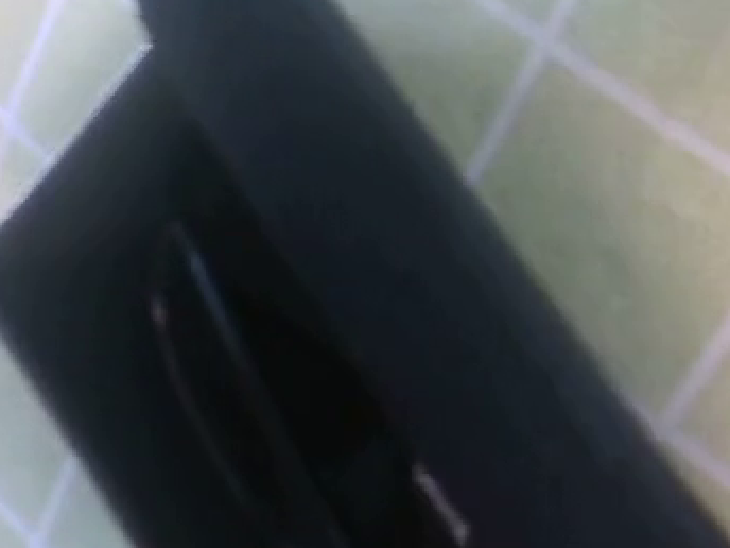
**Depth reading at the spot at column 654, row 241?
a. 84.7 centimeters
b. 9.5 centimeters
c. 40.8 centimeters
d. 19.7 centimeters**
d. 19.7 centimeters

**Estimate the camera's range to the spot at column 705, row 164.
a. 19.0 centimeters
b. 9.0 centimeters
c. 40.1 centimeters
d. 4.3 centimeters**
a. 19.0 centimeters

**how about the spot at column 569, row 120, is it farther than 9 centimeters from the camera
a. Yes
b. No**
a. Yes

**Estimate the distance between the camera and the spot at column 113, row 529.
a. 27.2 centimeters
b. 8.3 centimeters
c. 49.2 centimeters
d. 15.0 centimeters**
a. 27.2 centimeters

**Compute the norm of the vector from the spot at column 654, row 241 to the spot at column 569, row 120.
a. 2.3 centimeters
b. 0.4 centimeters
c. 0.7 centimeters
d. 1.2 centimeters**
a. 2.3 centimeters

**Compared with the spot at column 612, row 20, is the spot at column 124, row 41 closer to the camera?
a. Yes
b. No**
b. No

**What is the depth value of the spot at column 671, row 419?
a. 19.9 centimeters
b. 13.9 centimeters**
a. 19.9 centimeters

